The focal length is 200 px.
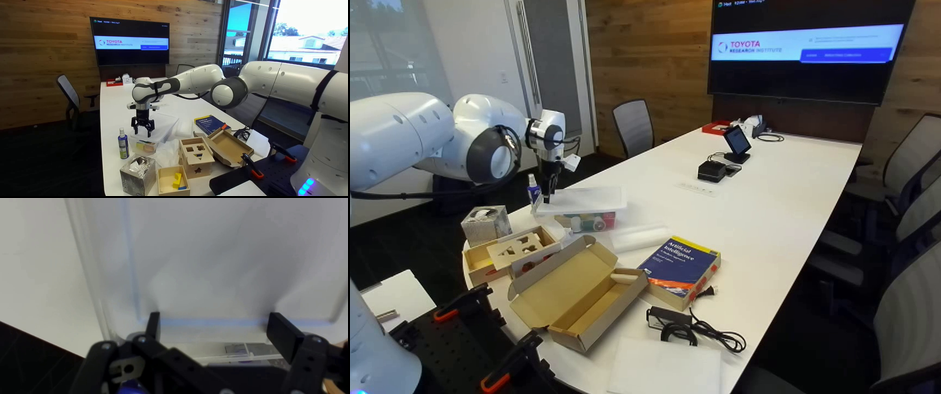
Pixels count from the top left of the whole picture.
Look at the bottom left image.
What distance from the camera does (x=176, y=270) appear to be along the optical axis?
0.514 feet

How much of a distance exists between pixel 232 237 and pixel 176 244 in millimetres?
42

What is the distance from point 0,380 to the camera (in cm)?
113.0

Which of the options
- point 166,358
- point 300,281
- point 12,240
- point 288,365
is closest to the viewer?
point 166,358

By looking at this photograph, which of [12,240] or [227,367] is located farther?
[12,240]

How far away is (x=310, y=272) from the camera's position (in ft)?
0.510

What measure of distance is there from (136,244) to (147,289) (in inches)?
1.42

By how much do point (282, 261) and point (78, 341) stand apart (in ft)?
0.872

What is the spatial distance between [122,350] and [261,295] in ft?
0.385

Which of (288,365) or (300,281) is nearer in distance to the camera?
(300,281)

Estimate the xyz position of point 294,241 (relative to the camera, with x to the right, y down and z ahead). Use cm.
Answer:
(8.6, -4.0, 14.6)

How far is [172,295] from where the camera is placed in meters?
0.165

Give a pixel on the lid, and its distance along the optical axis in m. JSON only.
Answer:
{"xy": [217, 266], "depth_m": 0.155}

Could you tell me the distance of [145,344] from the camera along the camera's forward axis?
0.109m

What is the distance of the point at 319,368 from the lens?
85mm

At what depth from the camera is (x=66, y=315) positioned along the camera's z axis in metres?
0.252

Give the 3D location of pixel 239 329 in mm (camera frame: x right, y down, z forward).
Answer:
(56, 29, 175)

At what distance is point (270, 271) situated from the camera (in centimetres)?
15.6
